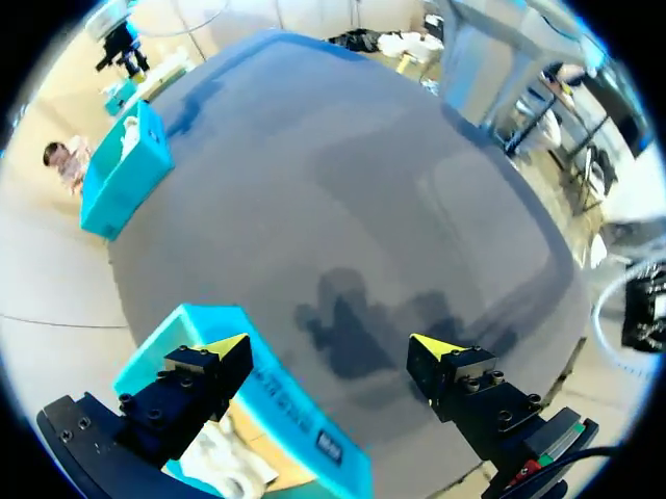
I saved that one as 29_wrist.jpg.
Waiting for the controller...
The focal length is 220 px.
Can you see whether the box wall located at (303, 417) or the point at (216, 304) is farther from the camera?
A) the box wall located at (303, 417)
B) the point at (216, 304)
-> B
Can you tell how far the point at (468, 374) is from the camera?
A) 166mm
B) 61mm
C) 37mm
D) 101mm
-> B
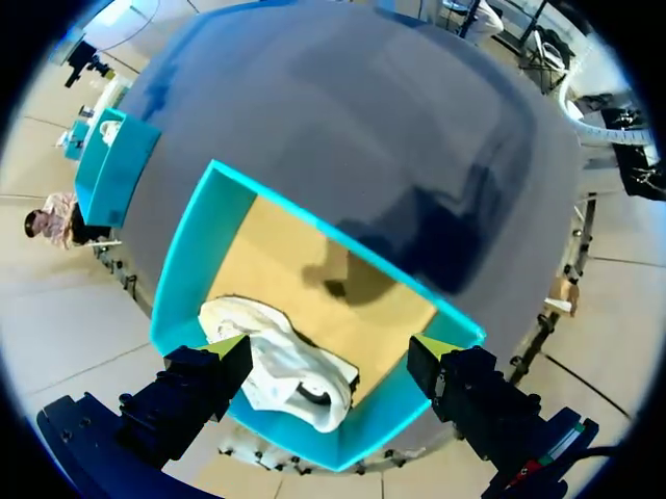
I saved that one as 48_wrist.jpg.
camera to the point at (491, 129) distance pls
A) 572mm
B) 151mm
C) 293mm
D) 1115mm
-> C
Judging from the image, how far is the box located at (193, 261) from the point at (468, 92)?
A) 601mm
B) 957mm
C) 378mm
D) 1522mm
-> A
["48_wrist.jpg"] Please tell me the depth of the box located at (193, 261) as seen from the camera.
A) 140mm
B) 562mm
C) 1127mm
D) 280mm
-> D
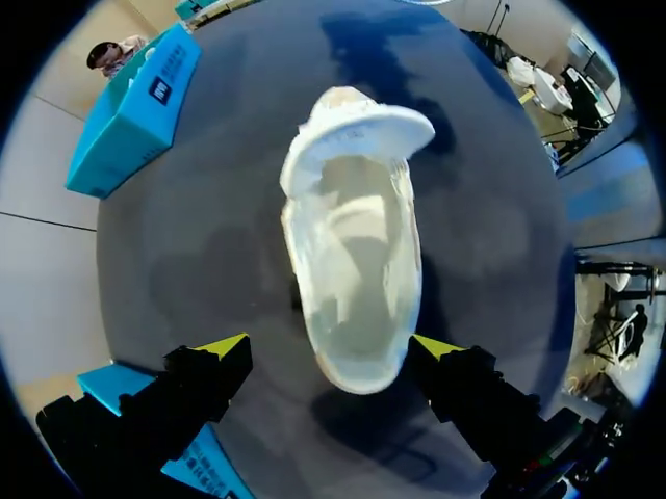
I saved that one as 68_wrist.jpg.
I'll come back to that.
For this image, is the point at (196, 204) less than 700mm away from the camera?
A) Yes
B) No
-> A
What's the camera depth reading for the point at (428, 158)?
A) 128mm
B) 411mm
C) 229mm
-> C
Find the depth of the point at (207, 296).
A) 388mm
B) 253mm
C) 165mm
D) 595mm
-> B
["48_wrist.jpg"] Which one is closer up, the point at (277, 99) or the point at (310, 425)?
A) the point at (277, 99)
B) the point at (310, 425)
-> B
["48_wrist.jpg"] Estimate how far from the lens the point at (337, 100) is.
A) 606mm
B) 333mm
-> B
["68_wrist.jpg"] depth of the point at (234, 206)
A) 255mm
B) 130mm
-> A
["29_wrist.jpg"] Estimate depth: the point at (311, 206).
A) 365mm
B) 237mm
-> A
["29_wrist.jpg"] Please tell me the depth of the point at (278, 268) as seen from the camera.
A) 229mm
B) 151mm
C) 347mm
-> C
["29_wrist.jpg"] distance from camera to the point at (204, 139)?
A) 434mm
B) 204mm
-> A
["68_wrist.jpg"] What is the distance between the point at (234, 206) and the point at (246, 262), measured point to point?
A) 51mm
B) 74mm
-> B
